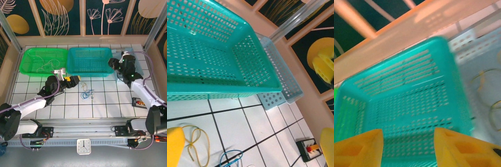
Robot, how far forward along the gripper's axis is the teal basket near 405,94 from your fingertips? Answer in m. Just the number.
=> 0.281
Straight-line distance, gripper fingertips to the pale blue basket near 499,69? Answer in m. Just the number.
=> 0.282
